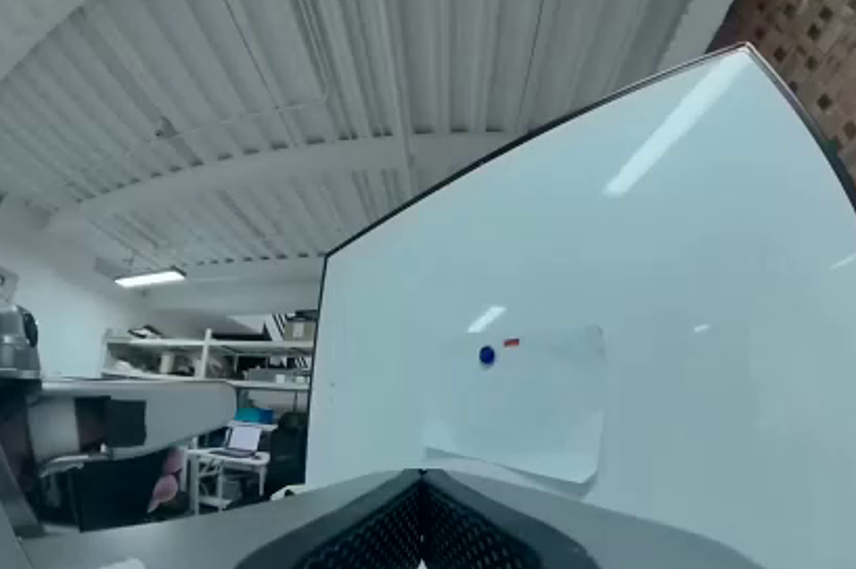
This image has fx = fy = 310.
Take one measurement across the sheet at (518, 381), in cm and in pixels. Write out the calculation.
Actual size ≈ 20.3 cm
Edges: (508, 468), (524, 333)
Size in the image = √((524 − 508)² + (468 − 333)²) = 136 px
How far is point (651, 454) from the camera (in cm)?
30.8
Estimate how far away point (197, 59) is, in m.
1.231
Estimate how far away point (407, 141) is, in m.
1.770
